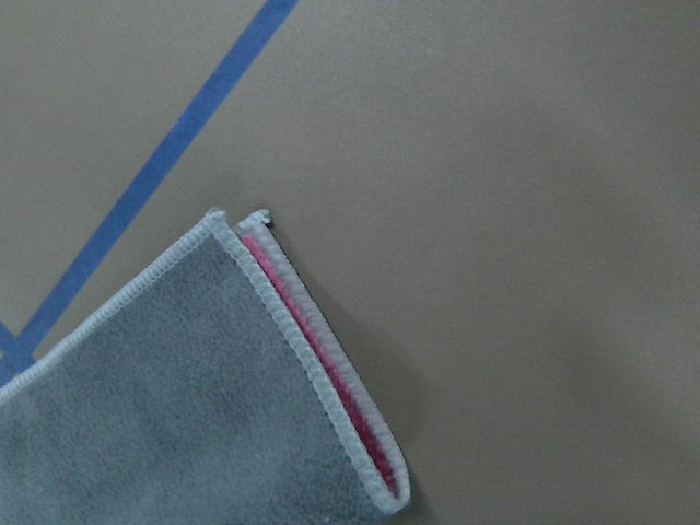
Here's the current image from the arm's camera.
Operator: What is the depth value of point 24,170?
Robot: 21.4 cm
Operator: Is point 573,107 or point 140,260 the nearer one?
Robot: Point 573,107
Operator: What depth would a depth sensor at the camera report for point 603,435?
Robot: 16.7 cm
